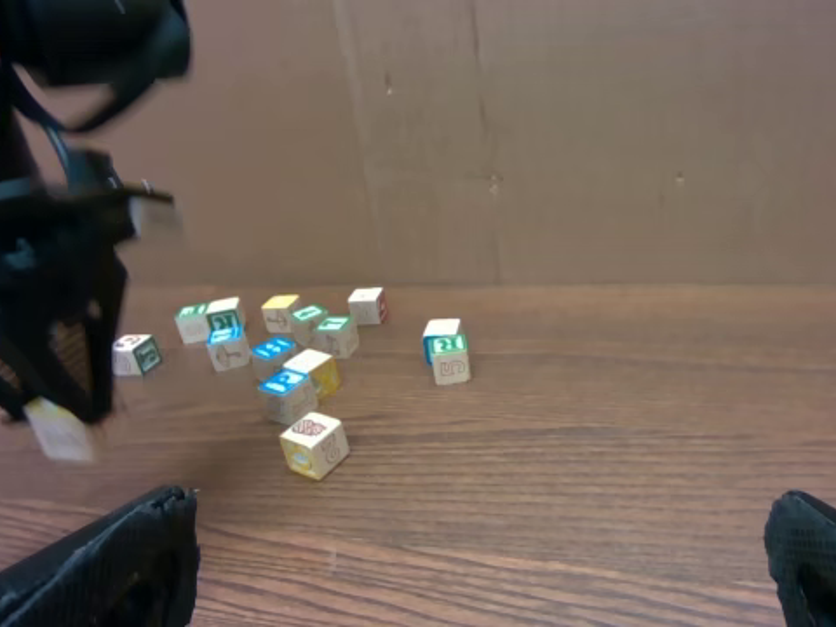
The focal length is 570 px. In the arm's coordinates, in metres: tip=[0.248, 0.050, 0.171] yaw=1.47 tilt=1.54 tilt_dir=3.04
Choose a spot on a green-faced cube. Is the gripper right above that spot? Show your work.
Green-faced cube: pixel (451, 345)
Going straight down, the gripper lands: below the picture
Gap right in the picture ≈ -0.056 m
Gap up in the picture ≈ 0.340 m
Picture right, in the arm's axes = (cos(yaw), sin(yaw)) = (cos(1.47), sin(1.47)) = (0.101, 0.995)
Picture up, in the arm's axes = (-sin(yaw), cos(yaw)) = (-0.995, 0.101)
Move = gap right * picture right + gap up * picture up = -0.056 * (0.101, 0.995) + 0.340 * (-0.995, 0.101) = (-0.344, -0.021) m
Goal = tip + move = (0.248, 0.050) + (-0.344, -0.021) = (-0.096, 0.029) m
Distance to move = sqrt((-0.344)^2 + (-0.021)^2) = 0.345 m
Lined up (within 0.02 m)? 0.345 >= 0.02, so no
